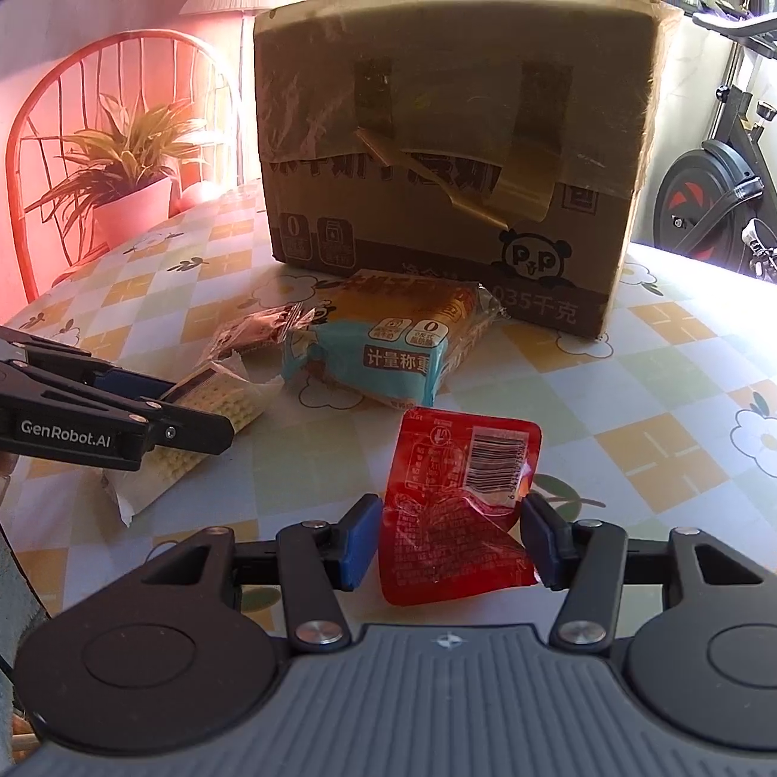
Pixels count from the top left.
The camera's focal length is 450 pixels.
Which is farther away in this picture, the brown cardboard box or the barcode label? The brown cardboard box
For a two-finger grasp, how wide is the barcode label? 2.0 cm
